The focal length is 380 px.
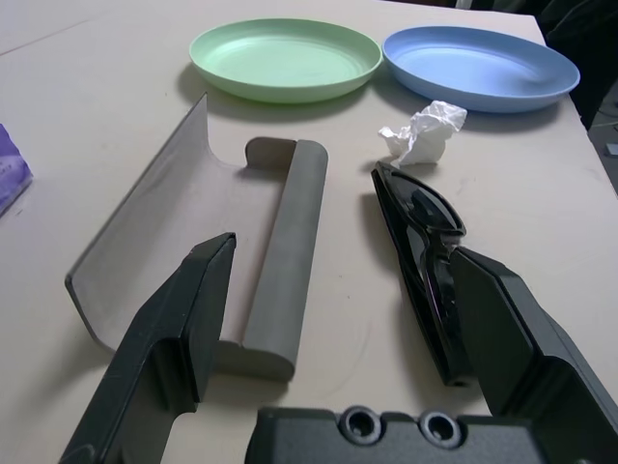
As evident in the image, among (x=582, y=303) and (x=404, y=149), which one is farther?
(x=404, y=149)

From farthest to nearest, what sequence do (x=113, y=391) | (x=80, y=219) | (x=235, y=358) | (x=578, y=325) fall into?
(x=80, y=219)
(x=578, y=325)
(x=235, y=358)
(x=113, y=391)

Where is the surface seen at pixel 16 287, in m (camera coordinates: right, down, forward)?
(-0.153, 0.027, 0.199)

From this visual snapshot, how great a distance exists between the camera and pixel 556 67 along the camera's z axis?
0.39 metres

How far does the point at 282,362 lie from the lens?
15.6 cm

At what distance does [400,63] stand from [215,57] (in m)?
0.20

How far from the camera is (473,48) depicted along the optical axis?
450 mm

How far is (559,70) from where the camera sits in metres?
0.38

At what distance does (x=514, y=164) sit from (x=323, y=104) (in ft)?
0.56

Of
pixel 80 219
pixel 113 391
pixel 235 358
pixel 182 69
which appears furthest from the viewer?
pixel 182 69

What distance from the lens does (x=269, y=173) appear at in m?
0.27

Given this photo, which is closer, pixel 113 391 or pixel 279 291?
pixel 113 391

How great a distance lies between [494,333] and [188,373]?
0.242ft

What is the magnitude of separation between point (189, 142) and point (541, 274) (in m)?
0.22

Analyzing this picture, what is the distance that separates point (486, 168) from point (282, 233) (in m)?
0.19

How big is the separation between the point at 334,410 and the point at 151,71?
0.38 meters

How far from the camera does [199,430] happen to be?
155 millimetres

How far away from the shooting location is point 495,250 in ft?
0.77

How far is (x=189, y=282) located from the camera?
9.3 centimetres

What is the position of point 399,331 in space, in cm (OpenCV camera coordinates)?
(4.6, 4.8, 19.3)

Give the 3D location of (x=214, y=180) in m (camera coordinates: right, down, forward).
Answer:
(-0.064, -0.038, 0.262)

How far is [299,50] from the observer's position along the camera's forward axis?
42.6cm
